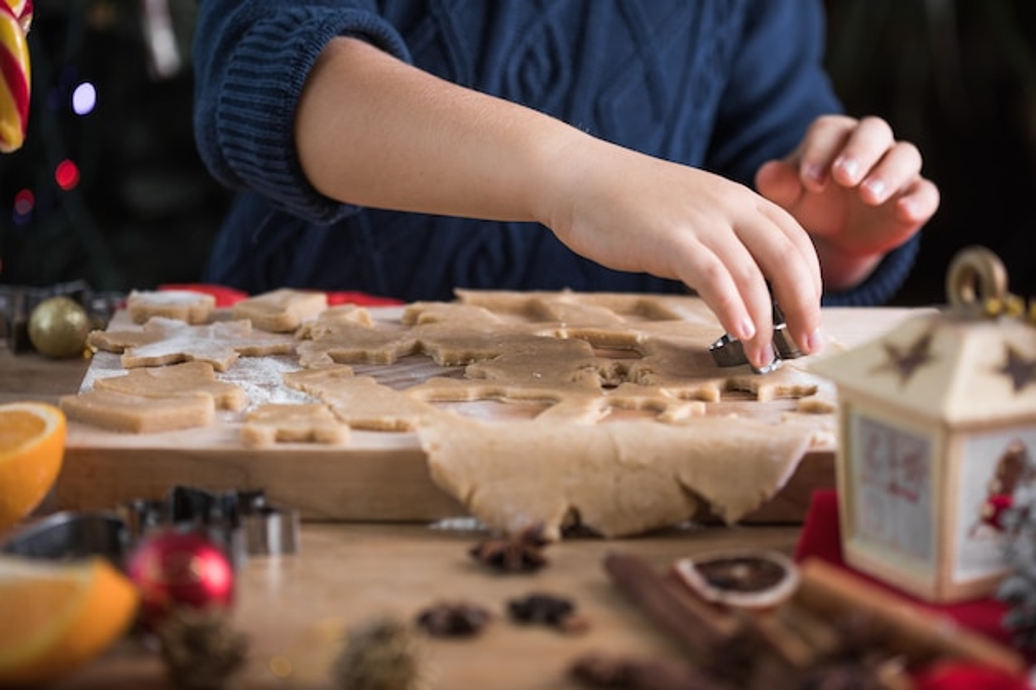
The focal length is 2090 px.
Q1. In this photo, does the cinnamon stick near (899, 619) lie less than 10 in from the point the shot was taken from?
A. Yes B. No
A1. B. No

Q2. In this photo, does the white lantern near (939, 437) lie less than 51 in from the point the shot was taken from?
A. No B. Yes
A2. B. Yes

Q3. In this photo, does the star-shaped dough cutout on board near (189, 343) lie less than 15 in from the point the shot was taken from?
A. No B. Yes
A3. A. No

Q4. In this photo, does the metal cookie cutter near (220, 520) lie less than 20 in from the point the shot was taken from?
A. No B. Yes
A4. A. No

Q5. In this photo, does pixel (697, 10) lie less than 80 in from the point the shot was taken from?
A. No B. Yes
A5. B. Yes

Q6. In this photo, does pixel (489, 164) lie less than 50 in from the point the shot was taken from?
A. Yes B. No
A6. A. Yes

